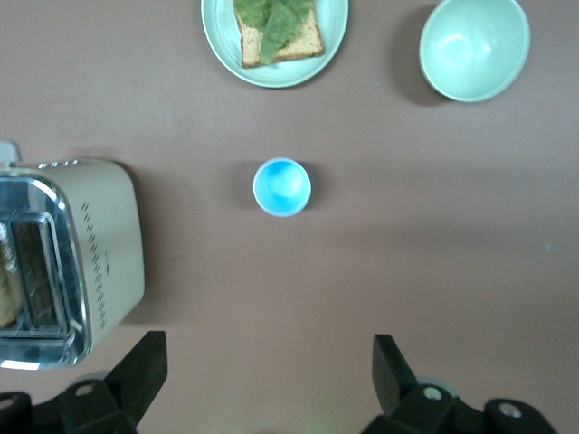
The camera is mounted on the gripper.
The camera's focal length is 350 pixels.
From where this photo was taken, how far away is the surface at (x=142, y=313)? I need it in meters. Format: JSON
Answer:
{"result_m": 0.616}
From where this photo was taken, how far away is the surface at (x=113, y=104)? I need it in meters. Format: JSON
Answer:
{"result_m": 0.531}
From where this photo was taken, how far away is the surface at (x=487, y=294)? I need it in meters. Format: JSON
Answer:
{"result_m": 0.585}
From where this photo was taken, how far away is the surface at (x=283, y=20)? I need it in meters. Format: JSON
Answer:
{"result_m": 0.458}
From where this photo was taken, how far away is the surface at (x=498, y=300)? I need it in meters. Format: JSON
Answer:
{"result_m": 0.587}
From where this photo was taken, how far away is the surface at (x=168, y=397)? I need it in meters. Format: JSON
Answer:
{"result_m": 0.657}
